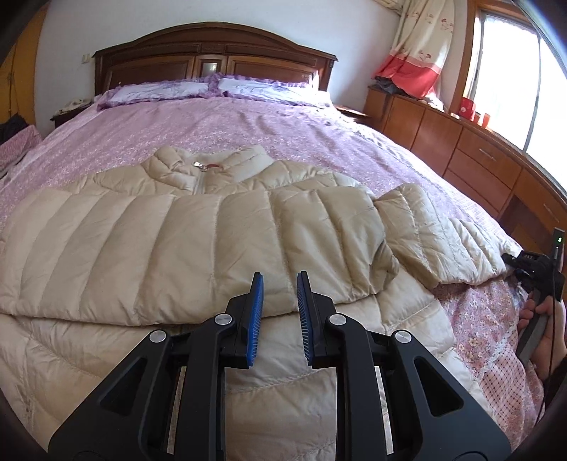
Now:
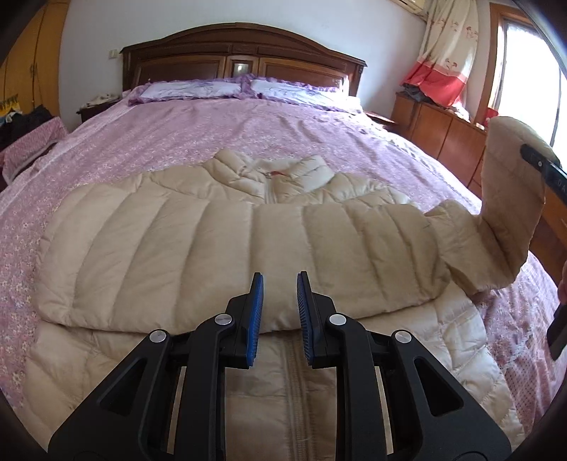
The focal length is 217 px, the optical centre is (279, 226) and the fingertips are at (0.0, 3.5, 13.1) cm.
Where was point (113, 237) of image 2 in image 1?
[53, 235]
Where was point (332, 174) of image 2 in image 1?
[270, 163]
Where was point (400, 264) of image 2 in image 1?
[327, 254]
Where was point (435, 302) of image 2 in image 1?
[378, 298]
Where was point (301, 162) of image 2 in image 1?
[237, 153]
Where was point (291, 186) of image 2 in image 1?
[221, 177]
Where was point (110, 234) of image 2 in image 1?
[51, 233]
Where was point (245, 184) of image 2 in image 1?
[175, 178]
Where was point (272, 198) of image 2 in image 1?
[201, 190]
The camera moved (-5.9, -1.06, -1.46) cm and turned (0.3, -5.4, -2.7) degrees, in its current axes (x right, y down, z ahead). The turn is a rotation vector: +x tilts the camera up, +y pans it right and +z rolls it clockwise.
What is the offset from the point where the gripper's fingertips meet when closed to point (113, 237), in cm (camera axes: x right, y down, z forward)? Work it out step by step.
Same point in image 1: (53, 235)
Lens distortion: too large to triangulate
Depth by eye ~ 16.3 cm
Right of the camera ~ -16.0 cm
Down from the camera ~ 1.1 cm
From the fingertips = (right, down, depth) - fingertips = (-16.0, 1.1, 16.3) - (0.0, 3.5, 13.1) = (-16.0, -2.4, 3.2) cm
Would the fingertips close on that exact spot? no
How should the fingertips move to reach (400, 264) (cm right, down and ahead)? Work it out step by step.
Same point in image 1: (327, 254)
Lens distortion: too large to triangulate
Depth by eye ~ 16.6 cm
Right of the camera ~ 10.6 cm
Down from the camera ~ 3.4 cm
From the fingertips = (right, down, depth) - fingertips = (10.6, 3.4, 16.6) - (0.0, 3.5, 13.1) = (10.6, -0.1, 3.5) cm
Would the fingertips close on that exact spot? no
